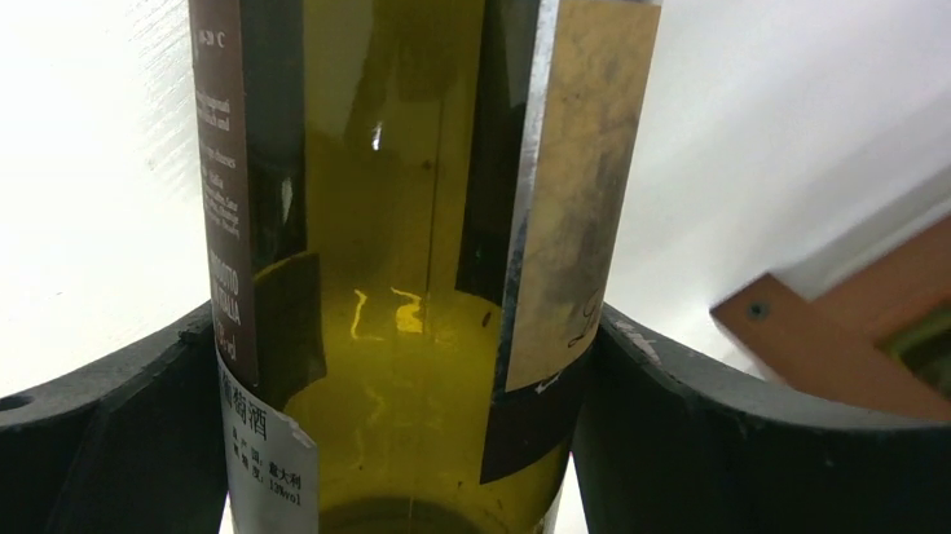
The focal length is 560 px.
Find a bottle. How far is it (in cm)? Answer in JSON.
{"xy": [423, 56], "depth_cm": 6.8}
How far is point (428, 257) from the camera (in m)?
0.077
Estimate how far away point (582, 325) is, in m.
0.091
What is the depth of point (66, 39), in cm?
14.7
